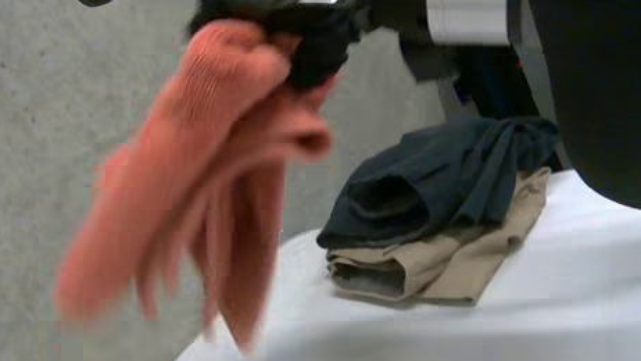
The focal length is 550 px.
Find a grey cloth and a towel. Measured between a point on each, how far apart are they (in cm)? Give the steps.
Grey cloth: pixel (446, 177), depth ≈ 57.4 cm
Towel: pixel (451, 265), depth ≈ 56.2 cm
Gap in the image plane ≈ 9.1 cm
Depth gap = 57.4 - 56.2 = 1.2 cm
Total distance = √(gap in the image plane² + depth gap²) = √(9.1² + 1.2²) = 9.2 cm
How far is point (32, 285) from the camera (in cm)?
62.3
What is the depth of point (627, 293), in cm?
44.6
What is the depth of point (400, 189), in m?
0.63
